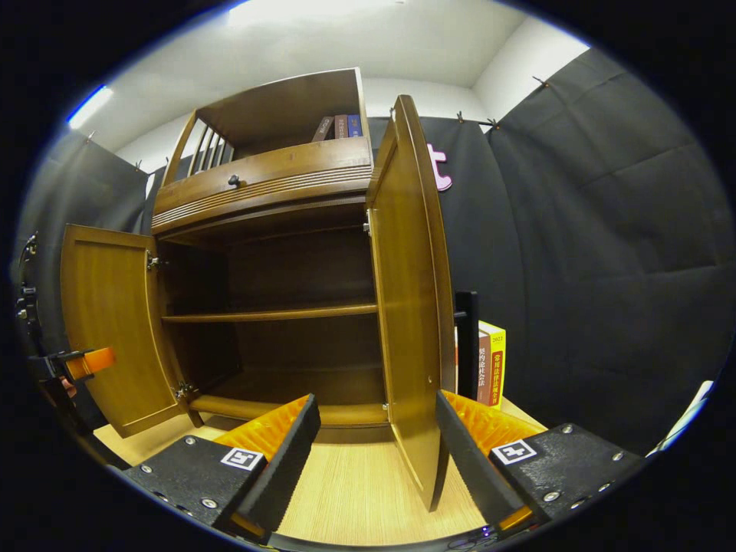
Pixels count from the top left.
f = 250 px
Q: Range to the cabinet stand upright books seen at [491, 363]? (in centimetres)
A: 48.6
Q: How far does the spot at [520, 384] lie from the point of view of this shot? (in centimetres)
A: 94.5
Q: dist the spot at [271, 417] to the cabinet stand upright books seen at [491, 363]? (in centimetres)
A: 52.9
Q: how far away is the spot at [177, 375] from the camera in this shot
(in centimetres)
A: 47.5
